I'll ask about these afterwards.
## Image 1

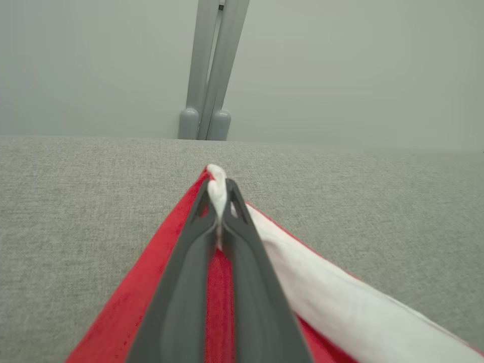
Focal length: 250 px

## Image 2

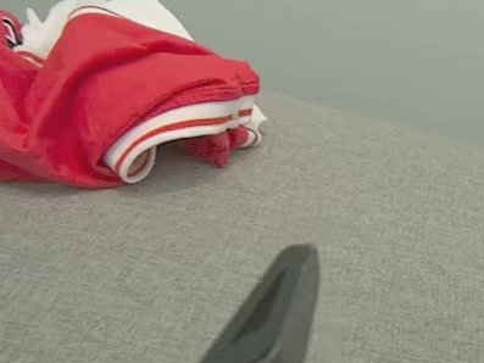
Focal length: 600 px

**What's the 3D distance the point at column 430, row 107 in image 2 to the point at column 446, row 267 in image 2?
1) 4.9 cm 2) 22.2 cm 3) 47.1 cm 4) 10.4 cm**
3)

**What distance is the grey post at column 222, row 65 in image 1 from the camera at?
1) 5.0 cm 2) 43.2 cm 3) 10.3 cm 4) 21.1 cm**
2)

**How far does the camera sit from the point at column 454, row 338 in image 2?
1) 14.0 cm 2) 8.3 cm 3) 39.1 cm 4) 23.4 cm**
4)

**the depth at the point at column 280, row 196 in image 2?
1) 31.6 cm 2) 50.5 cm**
1)

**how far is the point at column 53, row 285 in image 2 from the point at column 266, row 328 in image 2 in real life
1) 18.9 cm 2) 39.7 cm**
1)

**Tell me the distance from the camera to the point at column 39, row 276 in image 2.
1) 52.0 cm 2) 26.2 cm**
2)

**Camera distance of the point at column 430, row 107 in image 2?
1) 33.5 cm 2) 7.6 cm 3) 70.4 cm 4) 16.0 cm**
3)

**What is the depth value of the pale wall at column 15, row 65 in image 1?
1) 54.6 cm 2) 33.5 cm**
2)

